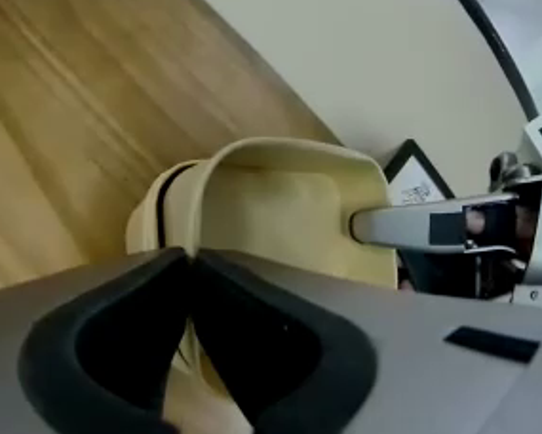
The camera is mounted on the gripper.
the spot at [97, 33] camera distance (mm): 180
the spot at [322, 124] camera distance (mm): 428
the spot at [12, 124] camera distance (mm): 121
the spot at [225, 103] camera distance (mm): 279
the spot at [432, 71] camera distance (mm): 351
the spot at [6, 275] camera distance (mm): 111
